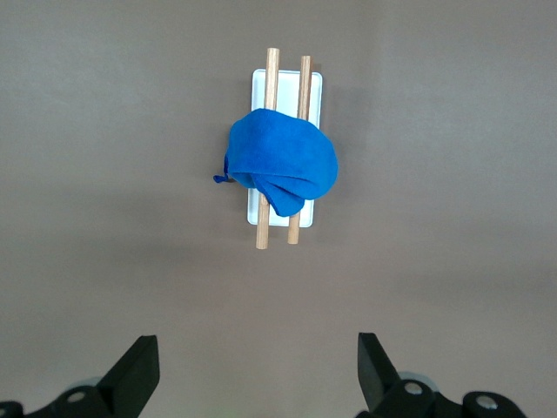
### Does the towel near (279, 156) measure less than 2 inches from side to side?
No

### Let me know the depth of the towel near (279, 156).
~15.6 inches

### Okay, and how long is the towel near (279, 156)?
~6.0 inches

